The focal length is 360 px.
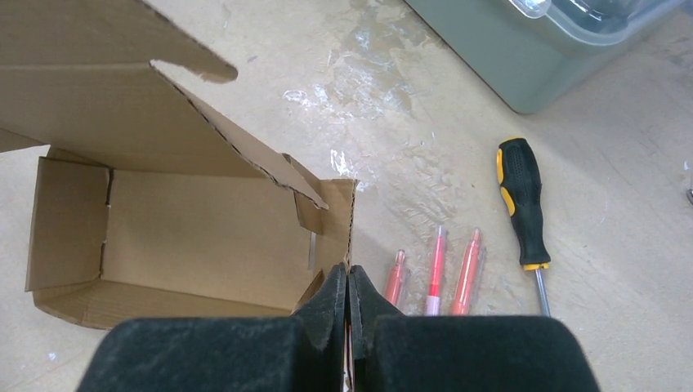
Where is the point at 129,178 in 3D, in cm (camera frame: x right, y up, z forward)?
(-17.5, 1.8, 27.6)

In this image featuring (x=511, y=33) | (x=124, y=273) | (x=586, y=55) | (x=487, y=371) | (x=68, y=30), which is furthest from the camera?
(x=124, y=273)

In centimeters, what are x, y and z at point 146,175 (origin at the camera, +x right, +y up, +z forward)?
(-16.0, 2.0, 27.4)

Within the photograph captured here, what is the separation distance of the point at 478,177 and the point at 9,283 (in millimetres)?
385

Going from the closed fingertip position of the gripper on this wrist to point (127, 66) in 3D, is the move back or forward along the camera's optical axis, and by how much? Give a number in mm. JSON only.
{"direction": "back", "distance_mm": 46}

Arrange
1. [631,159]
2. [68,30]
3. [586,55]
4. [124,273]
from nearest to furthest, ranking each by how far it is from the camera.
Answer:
[68,30] → [586,55] → [124,273] → [631,159]

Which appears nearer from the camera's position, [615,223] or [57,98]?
[57,98]

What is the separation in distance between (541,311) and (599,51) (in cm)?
17.6

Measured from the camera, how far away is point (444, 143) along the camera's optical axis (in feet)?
0.99

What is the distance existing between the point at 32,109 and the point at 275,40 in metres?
0.23

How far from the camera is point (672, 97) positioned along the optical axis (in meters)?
0.31

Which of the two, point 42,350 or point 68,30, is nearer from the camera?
point 68,30

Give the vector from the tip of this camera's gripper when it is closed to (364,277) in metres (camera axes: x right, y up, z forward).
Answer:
(0.006, -0.001, -0.022)

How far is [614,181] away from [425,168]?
154 millimetres

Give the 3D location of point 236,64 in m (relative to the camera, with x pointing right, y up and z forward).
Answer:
(-0.111, 0.130, 0.336)

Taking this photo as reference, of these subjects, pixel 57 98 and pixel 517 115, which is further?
pixel 517 115

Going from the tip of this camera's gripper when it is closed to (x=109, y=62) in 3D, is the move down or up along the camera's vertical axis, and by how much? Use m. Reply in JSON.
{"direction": "up", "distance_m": 0.066}

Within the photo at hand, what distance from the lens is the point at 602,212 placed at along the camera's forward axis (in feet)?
0.91

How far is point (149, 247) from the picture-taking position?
268 millimetres

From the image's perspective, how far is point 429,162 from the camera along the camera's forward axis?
0.30 metres

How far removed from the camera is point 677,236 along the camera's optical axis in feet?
0.89

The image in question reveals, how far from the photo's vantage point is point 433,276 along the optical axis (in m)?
0.26

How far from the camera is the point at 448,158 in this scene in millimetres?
298

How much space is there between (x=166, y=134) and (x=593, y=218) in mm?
304

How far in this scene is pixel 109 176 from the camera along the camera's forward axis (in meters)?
0.27

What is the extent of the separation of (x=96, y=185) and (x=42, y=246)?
5.4 cm

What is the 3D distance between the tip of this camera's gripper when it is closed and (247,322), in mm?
114
